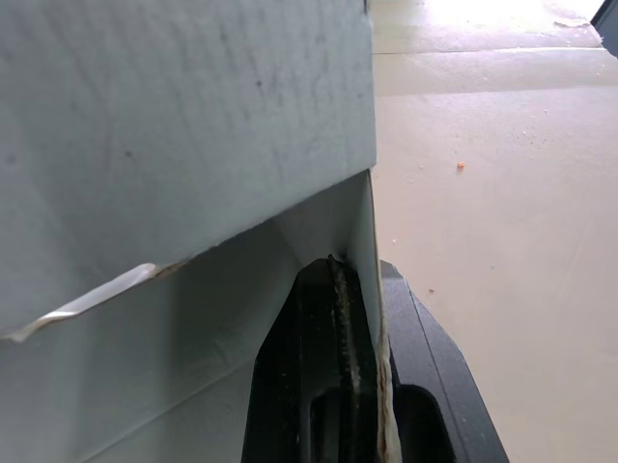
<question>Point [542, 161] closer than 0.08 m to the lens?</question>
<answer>no</answer>
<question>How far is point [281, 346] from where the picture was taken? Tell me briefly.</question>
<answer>Point [281, 346] appears at a camera distance of 0.065 m.</answer>
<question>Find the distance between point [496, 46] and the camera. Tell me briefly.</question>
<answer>The distance from the camera to point [496, 46] is 0.211 m.</answer>
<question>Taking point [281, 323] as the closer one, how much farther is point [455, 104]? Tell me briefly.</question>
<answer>Point [455, 104] is more remote from the camera than point [281, 323] by 0.111 m.</answer>
